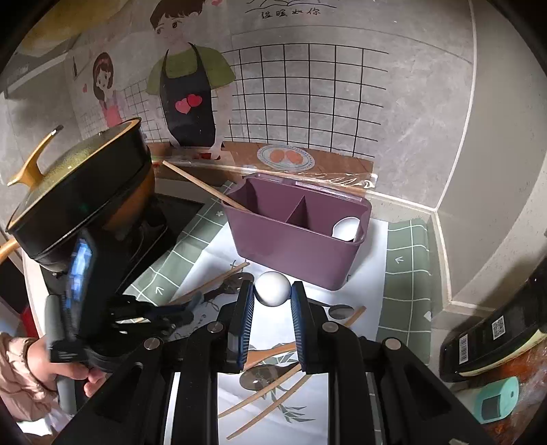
From the camera, how far is the matt purple plastic divided caddy at (293, 246), in cm?
26.1
Depth to the smooth white printed sheet at (365, 253), please. (in cm)
33.2
Estimate depth: pixel (364, 127). (in cm)
28.7
